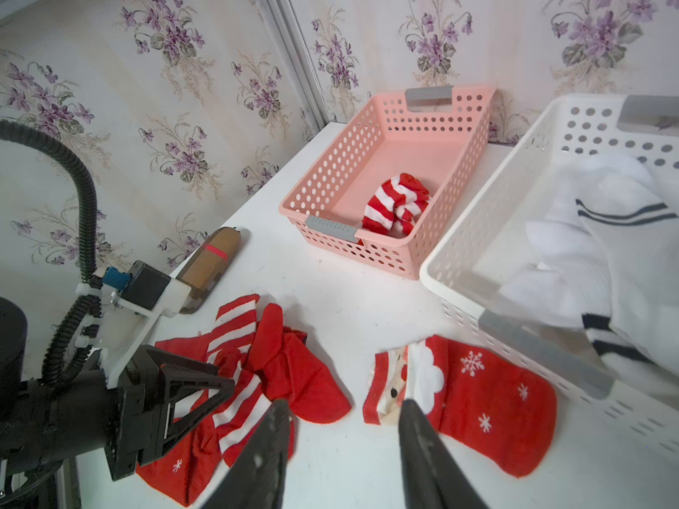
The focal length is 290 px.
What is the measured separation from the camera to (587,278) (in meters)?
0.226

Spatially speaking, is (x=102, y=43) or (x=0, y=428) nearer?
(x=0, y=428)

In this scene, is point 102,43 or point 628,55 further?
point 102,43

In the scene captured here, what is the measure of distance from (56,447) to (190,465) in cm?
15.5

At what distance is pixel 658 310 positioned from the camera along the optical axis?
0.214 metres

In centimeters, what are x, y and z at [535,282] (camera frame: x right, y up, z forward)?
(19.0, -2.5, 27.8)

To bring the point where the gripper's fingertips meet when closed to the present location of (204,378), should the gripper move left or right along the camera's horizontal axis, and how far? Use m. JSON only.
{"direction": "left", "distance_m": 0.126}

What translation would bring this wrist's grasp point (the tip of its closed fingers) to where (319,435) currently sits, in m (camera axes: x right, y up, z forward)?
(-0.021, -0.122, 0.197)

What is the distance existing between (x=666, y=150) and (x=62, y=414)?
0.585 meters

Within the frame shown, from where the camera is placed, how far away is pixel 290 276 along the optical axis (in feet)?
1.446

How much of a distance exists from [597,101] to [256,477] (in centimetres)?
44.9

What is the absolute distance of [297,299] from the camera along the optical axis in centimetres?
40.8

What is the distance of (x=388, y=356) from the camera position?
11.97 inches

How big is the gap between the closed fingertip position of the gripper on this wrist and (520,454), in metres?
0.214

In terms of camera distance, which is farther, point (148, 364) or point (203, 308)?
point (203, 308)

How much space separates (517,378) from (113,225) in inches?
26.01

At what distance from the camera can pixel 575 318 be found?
22.5 centimetres

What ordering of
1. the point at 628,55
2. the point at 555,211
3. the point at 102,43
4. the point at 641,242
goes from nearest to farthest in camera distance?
the point at 641,242 < the point at 555,211 < the point at 628,55 < the point at 102,43

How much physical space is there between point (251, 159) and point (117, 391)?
1.795ft

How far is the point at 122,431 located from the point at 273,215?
1.297ft

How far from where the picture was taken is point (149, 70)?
0.493m

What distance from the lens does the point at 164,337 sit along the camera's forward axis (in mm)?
458

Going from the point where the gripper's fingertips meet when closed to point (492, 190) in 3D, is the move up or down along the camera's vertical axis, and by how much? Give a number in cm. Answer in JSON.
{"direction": "up", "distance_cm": 11.3}

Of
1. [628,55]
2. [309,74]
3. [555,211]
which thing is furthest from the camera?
[309,74]

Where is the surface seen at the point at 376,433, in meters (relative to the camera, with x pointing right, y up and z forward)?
(0.036, -0.161, 0.276)

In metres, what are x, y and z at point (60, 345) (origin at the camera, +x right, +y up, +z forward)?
(-0.181, -0.055, 0.184)

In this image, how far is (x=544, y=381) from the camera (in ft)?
0.776
